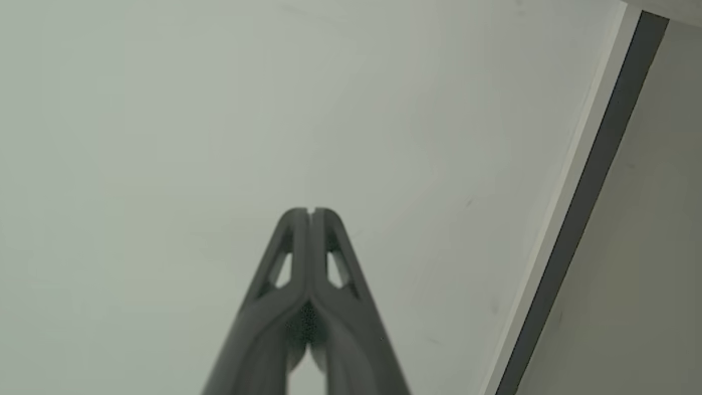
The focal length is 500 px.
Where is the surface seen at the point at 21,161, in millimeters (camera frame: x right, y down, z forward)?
(-445, -49, 629)

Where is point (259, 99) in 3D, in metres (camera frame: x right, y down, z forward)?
(-0.120, -0.129, 0.631)

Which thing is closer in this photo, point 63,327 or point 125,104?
point 125,104

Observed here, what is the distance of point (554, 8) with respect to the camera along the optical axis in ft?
2.043

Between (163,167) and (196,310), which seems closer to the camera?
(163,167)

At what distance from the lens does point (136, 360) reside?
2.713ft

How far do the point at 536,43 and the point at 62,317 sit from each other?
0.816m

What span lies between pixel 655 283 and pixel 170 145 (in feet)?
2.180

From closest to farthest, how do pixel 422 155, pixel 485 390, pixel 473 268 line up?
pixel 422 155
pixel 473 268
pixel 485 390

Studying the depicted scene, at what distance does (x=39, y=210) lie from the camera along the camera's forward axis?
667 millimetres

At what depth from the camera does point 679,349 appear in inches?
24.20

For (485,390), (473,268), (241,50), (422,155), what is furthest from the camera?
(485,390)

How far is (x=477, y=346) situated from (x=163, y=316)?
55.2cm

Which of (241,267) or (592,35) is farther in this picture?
(241,267)

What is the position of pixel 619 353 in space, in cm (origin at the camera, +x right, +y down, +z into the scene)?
(37.8, 22.0, 71.5)

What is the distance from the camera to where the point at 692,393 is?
1.942 ft

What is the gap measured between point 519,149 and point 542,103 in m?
0.071

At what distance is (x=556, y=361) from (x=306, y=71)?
639 millimetres

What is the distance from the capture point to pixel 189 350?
0.830m

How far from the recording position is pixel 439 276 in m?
0.812

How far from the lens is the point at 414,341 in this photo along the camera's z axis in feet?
2.878

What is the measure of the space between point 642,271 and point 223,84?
24.01 inches

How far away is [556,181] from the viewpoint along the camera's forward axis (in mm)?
749
